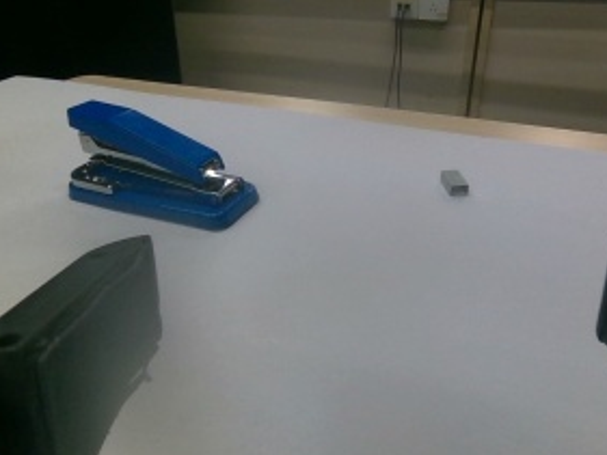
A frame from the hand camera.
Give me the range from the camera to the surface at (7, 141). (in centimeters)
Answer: The surface at (7, 141) sits about 44.2 cm away.
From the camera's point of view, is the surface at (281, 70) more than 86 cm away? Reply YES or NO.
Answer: YES
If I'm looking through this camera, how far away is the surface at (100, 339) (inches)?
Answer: Roughly 2.9 in.
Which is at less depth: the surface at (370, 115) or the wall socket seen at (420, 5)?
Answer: The closer one is the surface at (370, 115).
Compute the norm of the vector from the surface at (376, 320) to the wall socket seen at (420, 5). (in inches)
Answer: About 53.0 in, straight-line.
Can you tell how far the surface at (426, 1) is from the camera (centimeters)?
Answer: The camera is 132.5 cm from the surface at (426, 1).
